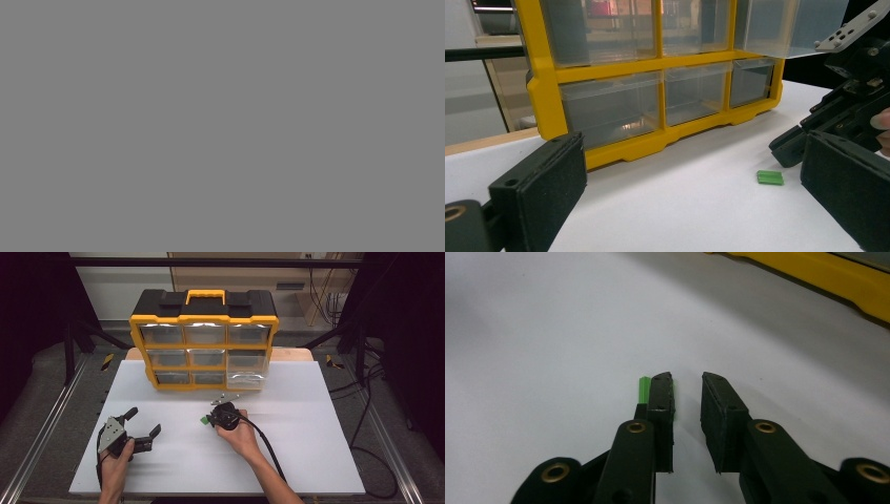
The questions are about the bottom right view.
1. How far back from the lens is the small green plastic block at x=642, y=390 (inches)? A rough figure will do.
I'd say 5 in.
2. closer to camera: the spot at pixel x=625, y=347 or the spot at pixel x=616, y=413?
the spot at pixel x=616, y=413
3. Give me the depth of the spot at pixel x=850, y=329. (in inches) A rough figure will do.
Somewhere near 5 in.
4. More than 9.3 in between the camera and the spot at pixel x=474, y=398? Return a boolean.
false
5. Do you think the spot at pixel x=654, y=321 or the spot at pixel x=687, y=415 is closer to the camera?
The spot at pixel x=687, y=415 is in front.
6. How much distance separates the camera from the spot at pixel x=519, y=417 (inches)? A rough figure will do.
The spot at pixel x=519, y=417 sits about 5 in away.
